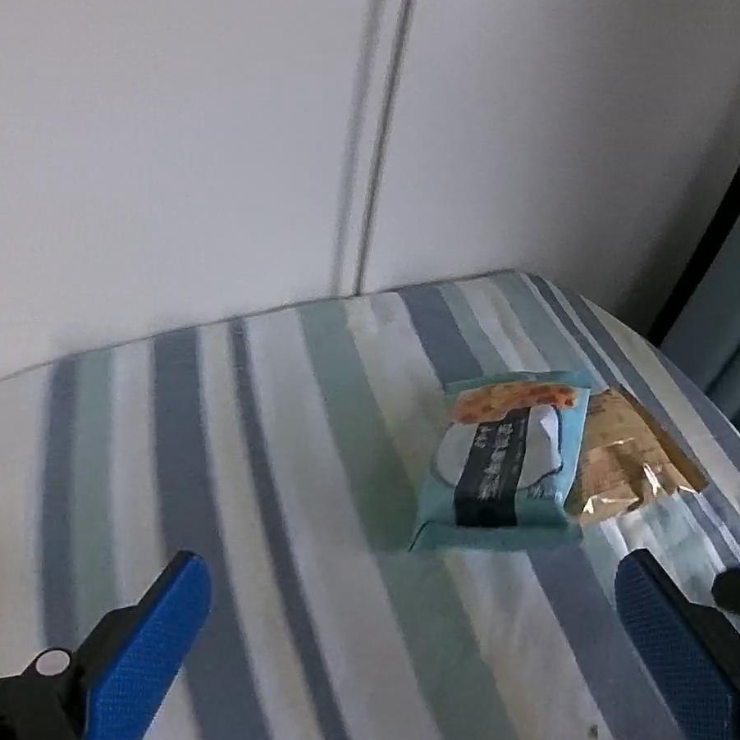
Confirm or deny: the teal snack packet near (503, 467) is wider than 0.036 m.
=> yep
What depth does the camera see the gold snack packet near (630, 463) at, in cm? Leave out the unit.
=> 24.2
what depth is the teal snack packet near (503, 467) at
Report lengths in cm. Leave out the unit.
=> 21.3
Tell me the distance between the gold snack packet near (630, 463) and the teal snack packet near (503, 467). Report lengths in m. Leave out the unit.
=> 0.078
